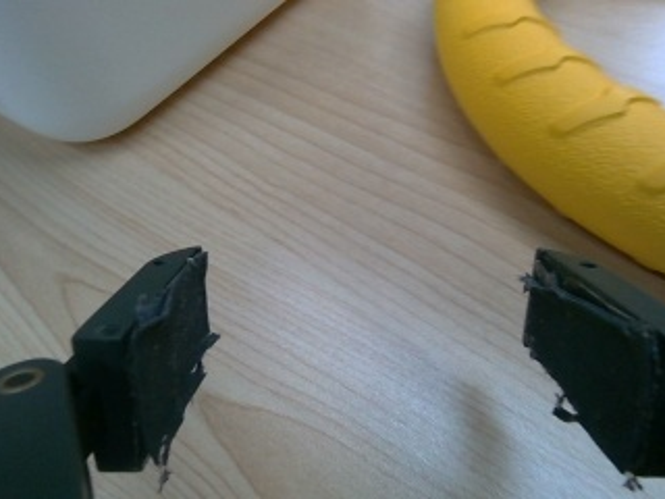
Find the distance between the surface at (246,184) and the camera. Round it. 18 cm
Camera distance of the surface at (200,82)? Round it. 22 cm
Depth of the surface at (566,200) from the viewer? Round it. 14 cm
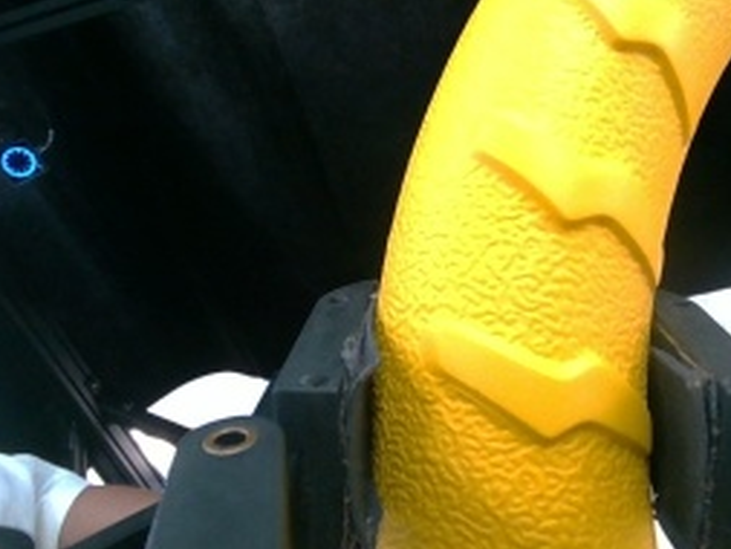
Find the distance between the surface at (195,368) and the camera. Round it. 152 cm
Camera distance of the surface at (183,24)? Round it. 109 cm
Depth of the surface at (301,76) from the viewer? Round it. 112 cm
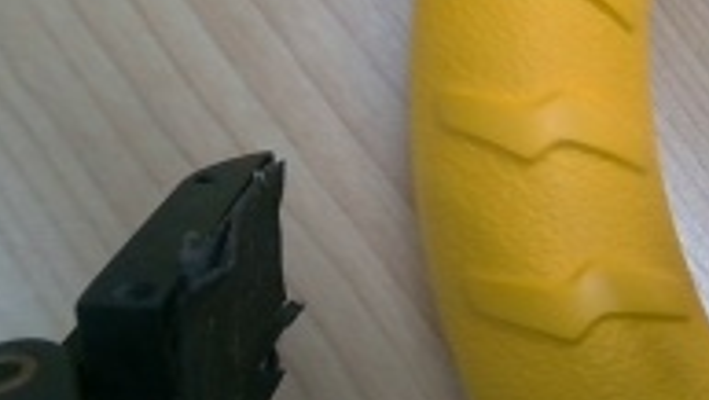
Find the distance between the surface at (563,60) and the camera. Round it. 11 cm
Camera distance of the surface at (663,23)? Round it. 15 cm
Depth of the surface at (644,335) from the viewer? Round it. 11 cm
